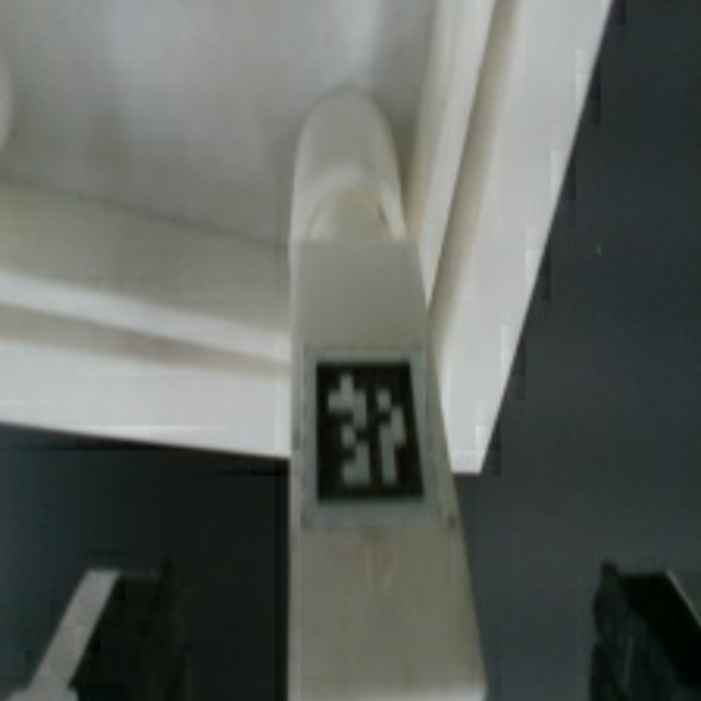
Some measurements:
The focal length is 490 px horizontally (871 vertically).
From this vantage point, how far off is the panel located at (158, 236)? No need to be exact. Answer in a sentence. The distance from the camera to the panel located at (158, 236) is 16 centimetres.
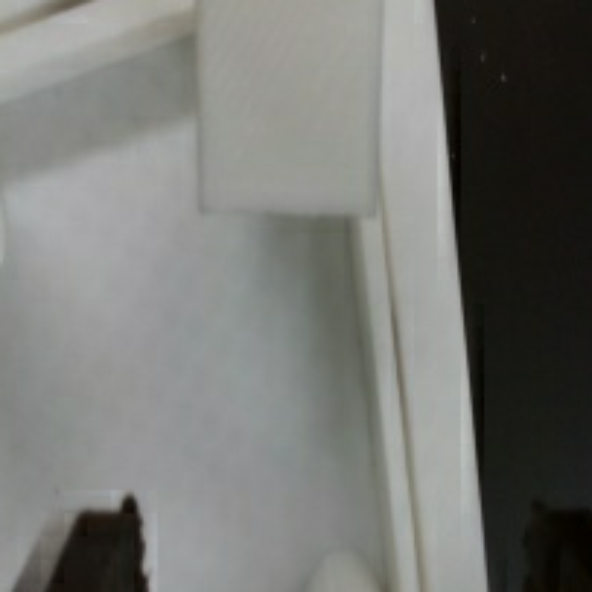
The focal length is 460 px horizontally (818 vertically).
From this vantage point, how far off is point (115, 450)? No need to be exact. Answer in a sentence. The distance from the camera to point (115, 450) is 17 centimetres.
